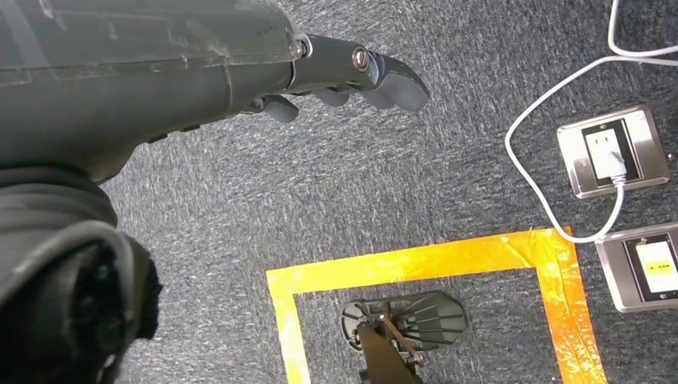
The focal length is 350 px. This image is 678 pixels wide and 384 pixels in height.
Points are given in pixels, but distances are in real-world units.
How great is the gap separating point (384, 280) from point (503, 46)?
492 mm

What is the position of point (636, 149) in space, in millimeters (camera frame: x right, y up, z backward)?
(455, 70, -524)

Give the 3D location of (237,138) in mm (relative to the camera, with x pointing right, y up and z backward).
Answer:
(-255, 141, -853)

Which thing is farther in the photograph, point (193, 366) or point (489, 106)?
point (193, 366)

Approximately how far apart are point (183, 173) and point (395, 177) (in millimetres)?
588

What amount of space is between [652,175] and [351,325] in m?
0.585

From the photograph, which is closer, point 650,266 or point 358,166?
point 650,266

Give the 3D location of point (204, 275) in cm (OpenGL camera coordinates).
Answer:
(-36.3, -21.5, -91.3)

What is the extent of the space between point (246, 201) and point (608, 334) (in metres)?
0.756

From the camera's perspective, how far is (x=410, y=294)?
681 millimetres

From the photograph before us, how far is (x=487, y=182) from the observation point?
0.621 metres

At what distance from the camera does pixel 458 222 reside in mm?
644

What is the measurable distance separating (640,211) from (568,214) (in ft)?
0.310

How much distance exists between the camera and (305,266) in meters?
0.783

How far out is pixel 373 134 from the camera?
70.9 cm

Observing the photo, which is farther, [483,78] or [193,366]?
[193,366]

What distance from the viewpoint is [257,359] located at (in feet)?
2.784

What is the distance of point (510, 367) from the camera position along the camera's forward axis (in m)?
0.609

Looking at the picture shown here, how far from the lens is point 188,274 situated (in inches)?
36.88

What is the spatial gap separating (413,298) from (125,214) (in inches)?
34.91

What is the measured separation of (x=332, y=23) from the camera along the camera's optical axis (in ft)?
2.424
